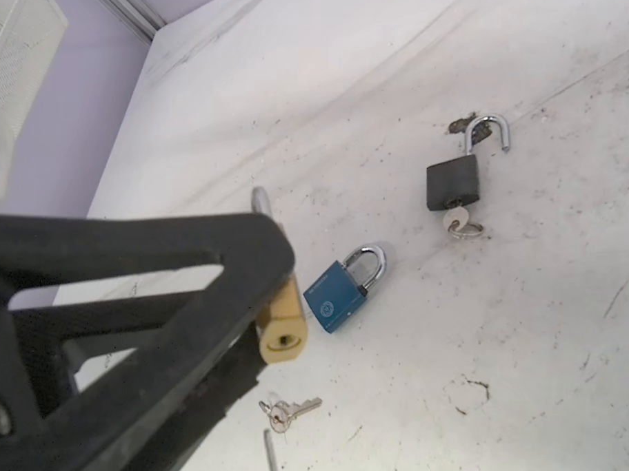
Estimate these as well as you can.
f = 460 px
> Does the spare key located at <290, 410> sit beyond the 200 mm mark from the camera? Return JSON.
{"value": true}
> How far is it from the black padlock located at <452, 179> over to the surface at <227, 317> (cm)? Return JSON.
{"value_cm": 24.7}
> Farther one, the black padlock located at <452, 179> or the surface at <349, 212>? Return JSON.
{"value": "surface at <349, 212>"}
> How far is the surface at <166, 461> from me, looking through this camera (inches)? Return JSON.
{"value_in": 3.9}
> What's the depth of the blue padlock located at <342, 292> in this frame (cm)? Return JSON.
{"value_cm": 31.5}
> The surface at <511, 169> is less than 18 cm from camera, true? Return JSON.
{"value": false}
